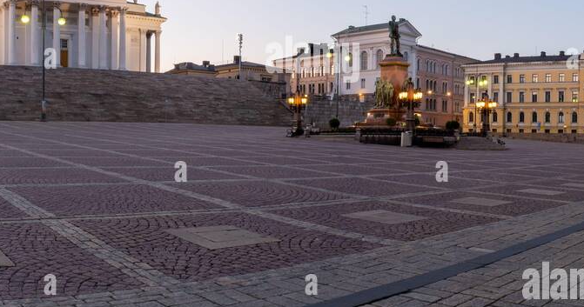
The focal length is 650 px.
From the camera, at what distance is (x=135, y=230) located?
8135 mm

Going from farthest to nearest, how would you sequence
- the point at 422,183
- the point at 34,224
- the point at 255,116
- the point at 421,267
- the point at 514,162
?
the point at 255,116
the point at 514,162
the point at 422,183
the point at 34,224
the point at 421,267

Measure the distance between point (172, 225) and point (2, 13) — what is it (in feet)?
261

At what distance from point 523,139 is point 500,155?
37938mm

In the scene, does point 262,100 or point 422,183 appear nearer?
point 422,183

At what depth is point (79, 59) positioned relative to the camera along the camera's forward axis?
8012 cm

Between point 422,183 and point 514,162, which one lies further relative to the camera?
point 514,162

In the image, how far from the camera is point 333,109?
2669 inches

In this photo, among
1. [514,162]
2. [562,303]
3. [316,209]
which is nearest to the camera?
[562,303]

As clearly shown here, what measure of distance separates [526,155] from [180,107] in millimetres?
36050

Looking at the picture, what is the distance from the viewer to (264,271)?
622 cm

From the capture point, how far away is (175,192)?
11.8m

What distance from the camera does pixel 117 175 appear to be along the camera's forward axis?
569 inches

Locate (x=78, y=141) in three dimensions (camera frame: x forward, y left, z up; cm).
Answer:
(2696, 871, 53)

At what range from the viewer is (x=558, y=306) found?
510cm

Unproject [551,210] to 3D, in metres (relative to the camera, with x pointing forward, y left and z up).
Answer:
(10.90, -4.35, -0.94)

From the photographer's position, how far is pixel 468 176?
1756 centimetres

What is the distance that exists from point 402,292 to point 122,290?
7.57 feet

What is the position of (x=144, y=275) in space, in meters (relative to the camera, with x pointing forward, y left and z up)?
(6.01, 1.33, -1.09)

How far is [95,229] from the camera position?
26.7ft

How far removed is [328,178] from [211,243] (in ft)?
26.2

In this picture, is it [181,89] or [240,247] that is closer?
[240,247]

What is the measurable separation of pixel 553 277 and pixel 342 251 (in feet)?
7.13
